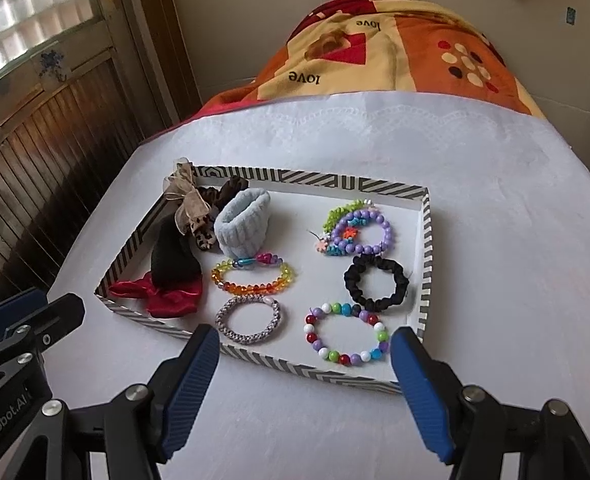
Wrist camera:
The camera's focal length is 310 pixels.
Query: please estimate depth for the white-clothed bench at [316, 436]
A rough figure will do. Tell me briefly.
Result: The white-clothed bench at [316, 436] has a depth from the camera of 0.21 meters.
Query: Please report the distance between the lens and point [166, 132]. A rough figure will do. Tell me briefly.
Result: The depth of point [166, 132] is 0.51 meters.
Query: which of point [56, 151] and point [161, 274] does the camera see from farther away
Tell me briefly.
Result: Of point [56, 151] and point [161, 274], the one sitting further away is point [56, 151].
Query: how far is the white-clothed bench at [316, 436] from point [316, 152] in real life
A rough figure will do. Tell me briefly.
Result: Going straight from point [316, 152] to the white-clothed bench at [316, 436] covers 0.34 meters.
